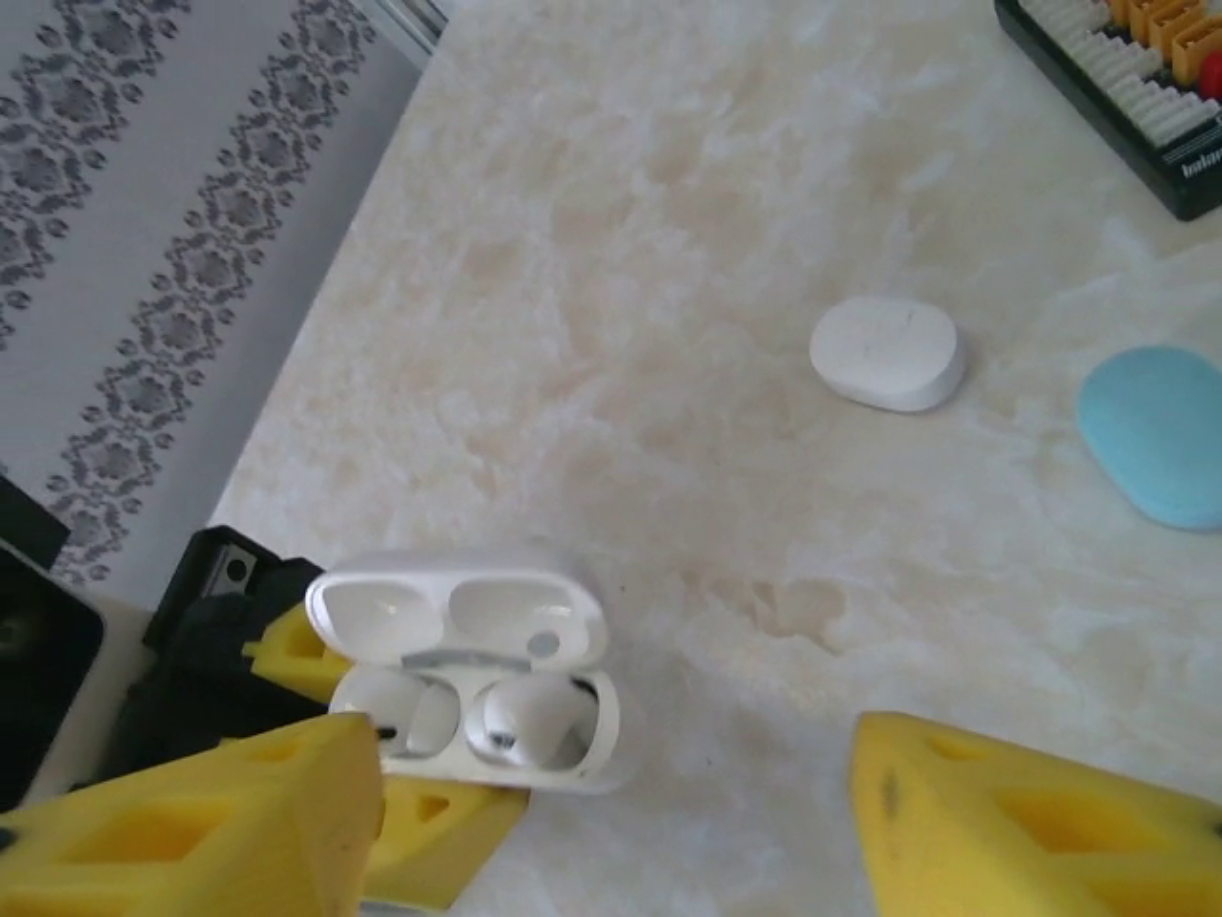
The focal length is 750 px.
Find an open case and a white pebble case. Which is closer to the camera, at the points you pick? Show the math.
Open case: at (480, 669), depth ≈ 13.6 cm
White pebble case: at (883, 352), depth ≈ 29.0 cm
Depths: 13.6 < 29.0
Closer: open case
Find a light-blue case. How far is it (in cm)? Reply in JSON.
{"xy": [1156, 436], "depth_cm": 22.8}
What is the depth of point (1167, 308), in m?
0.26
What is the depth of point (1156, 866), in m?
0.06
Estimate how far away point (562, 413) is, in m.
0.42
